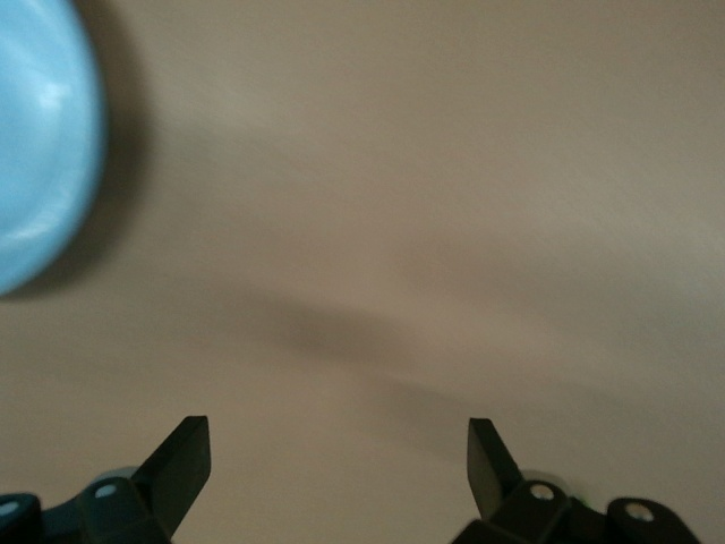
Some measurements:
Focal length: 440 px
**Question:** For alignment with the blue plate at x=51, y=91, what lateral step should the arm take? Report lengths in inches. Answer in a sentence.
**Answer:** The lateral shift required before the jaws line up with the blue plate at x=51, y=91 is 5.8 in to the left.

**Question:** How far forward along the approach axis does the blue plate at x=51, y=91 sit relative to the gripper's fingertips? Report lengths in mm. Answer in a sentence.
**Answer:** Looking down the gripper's axis, the fingertips are behind the blue plate at x=51, y=91 by 67 mm.

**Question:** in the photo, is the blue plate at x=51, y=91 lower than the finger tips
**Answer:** No.

